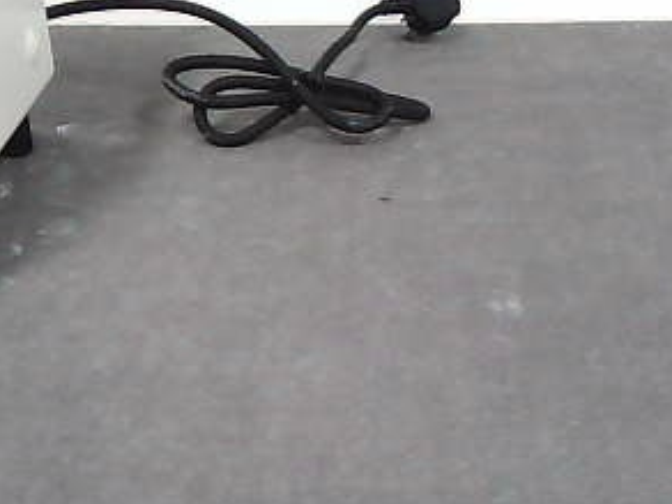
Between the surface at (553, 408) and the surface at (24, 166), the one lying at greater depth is the surface at (24, 166).
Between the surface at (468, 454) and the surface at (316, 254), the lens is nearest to the surface at (468, 454).
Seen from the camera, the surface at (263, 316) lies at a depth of 41cm.
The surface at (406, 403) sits 36cm from the camera.
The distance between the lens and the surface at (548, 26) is 75cm.
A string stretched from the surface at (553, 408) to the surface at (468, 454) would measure 4cm.
